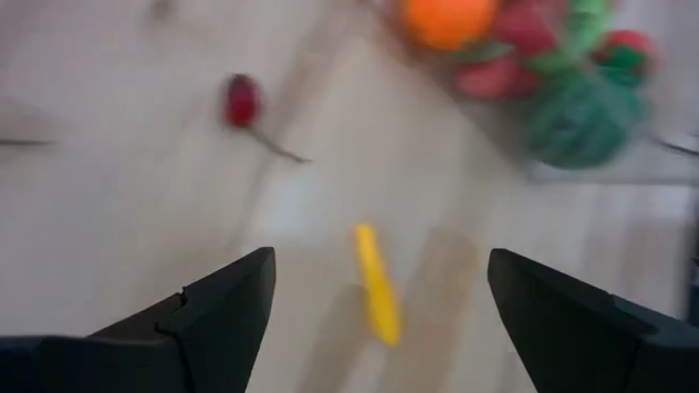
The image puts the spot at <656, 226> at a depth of 30.6 centimeters.
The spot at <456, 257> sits 22.0 centimeters from the camera.
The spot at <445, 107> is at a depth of 22.2 centimeters.
